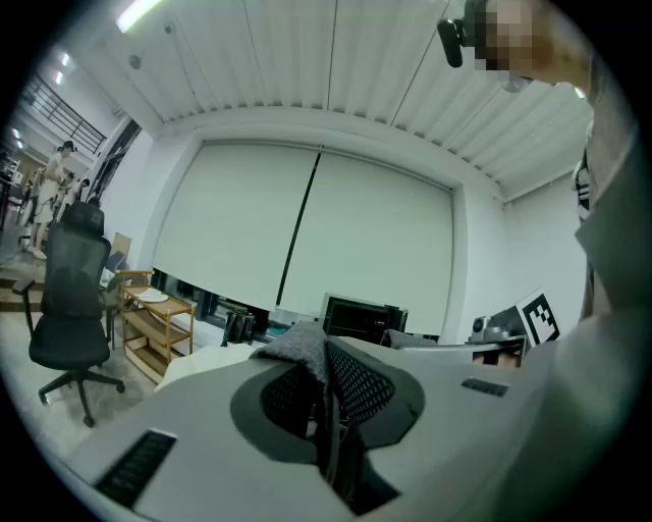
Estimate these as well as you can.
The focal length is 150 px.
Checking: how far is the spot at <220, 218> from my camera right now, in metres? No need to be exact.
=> About 1.36 metres
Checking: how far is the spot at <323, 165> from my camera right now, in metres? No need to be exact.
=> About 1.50 metres
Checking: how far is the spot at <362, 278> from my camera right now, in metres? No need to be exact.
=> About 1.37 metres
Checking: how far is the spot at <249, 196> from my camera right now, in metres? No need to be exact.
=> About 1.41 metres
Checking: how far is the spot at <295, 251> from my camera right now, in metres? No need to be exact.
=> About 1.36 metres
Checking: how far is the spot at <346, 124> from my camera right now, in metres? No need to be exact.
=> About 1.32 metres
